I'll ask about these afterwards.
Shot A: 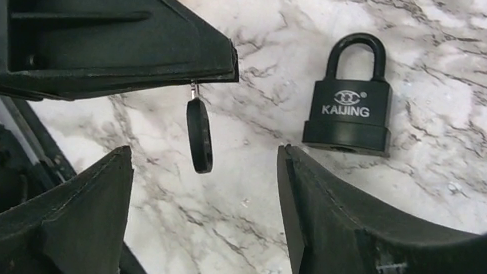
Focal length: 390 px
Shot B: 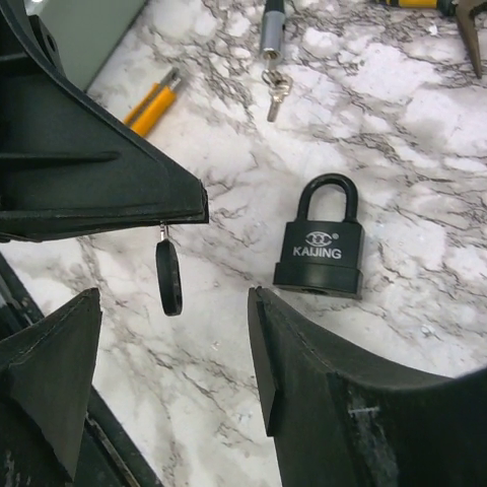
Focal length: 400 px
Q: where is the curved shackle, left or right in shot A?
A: right
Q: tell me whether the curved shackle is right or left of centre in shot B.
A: right
